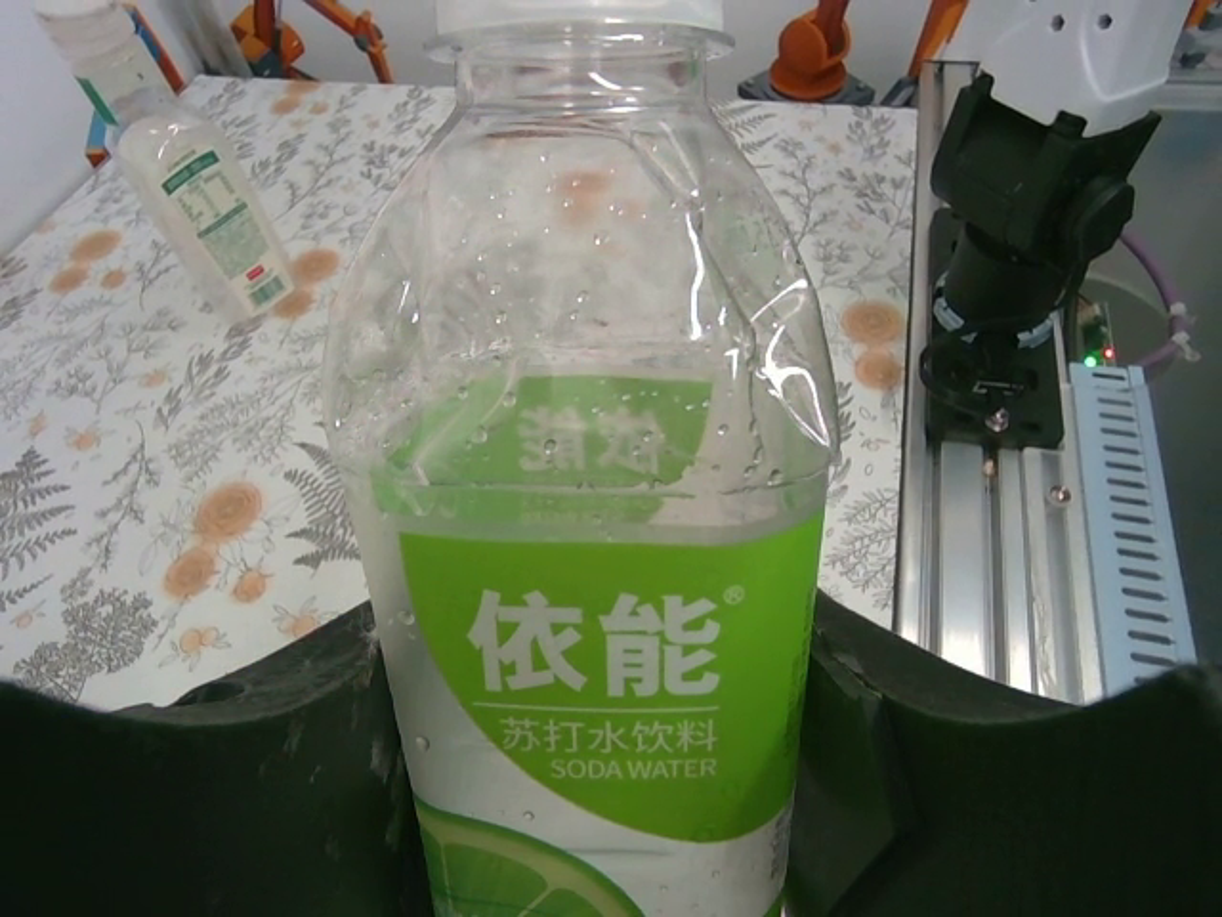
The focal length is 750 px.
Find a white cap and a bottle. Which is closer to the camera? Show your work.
White cap: pixel (86, 29), depth ≈ 37.8 cm
Bottle: pixel (180, 161), depth ≈ 43.4 cm
Comparison: 37.8 < 43.4
Answer: white cap
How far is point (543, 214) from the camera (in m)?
0.075
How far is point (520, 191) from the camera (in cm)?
7.7
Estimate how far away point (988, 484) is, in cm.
40.0
